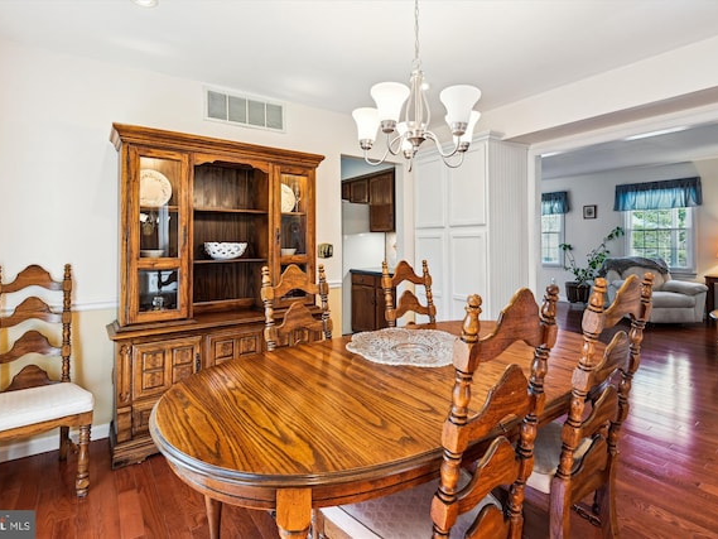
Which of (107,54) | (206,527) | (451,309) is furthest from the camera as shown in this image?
(451,309)

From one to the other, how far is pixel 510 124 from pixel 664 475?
111 inches

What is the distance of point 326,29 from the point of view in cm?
232

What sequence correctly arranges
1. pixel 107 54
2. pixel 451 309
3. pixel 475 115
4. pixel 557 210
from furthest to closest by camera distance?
pixel 557 210 > pixel 451 309 > pixel 107 54 > pixel 475 115

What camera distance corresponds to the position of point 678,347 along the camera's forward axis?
493 cm

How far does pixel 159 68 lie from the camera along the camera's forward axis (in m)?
2.82

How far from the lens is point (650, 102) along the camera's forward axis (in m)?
2.79

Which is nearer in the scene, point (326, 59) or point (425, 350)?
point (425, 350)

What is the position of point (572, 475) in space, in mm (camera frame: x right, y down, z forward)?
(725, 700, 1370)

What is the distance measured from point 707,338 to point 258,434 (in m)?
6.41

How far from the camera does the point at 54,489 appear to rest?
211cm

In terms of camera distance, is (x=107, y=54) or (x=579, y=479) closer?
(x=579, y=479)

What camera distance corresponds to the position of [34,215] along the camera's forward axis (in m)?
2.49

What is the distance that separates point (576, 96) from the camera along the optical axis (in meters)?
3.16

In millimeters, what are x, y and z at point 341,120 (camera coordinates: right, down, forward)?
(-172, -1429, 3822)

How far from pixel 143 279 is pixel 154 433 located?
1.62 m

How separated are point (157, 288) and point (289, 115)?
1.89 meters

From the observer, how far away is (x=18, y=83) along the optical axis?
2.44 metres

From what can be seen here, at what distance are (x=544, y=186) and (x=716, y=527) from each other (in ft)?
26.2

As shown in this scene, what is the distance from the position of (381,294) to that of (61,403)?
10.9 feet

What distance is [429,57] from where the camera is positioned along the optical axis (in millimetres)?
2659

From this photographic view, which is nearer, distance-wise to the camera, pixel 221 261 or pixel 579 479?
pixel 579 479

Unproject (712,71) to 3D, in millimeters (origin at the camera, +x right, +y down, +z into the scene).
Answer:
(2185, -1226, 2507)
